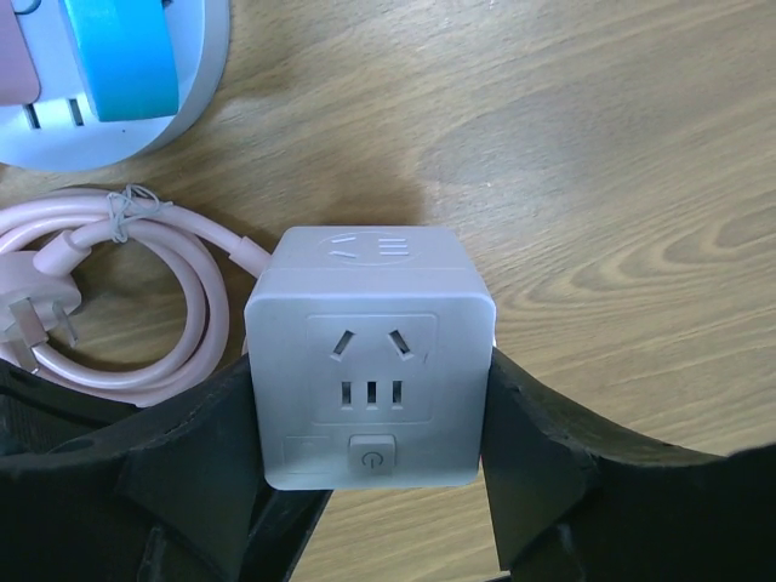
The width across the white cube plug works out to 2.3 in.
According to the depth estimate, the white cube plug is 4.5 in from the camera.
